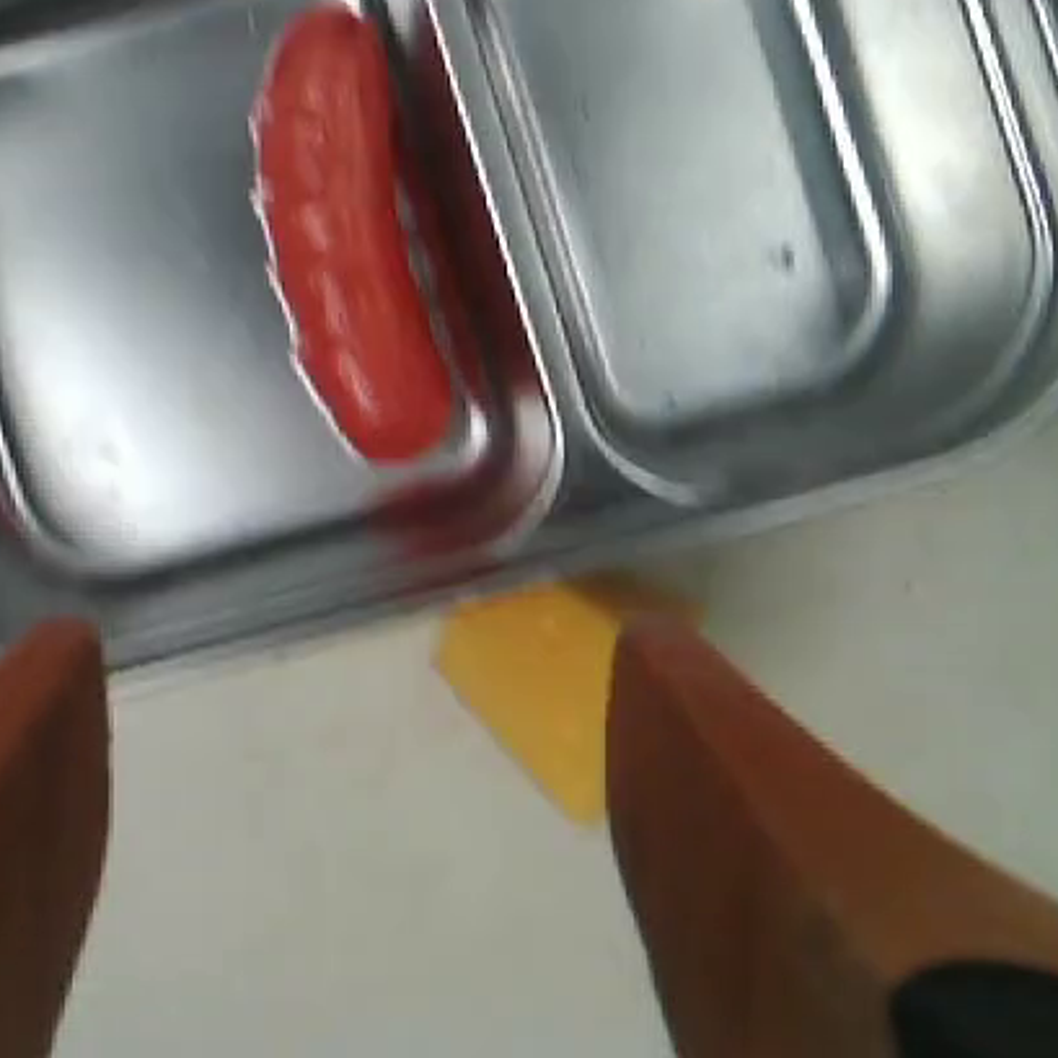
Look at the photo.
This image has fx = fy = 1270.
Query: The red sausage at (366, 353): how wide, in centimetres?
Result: 2.5cm.
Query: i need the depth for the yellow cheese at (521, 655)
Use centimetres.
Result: 25.3cm.
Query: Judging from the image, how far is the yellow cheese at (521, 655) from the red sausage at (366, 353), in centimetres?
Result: 6.8cm.
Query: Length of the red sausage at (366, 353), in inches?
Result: 3.5in.
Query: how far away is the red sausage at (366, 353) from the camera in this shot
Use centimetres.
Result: 24.6cm.
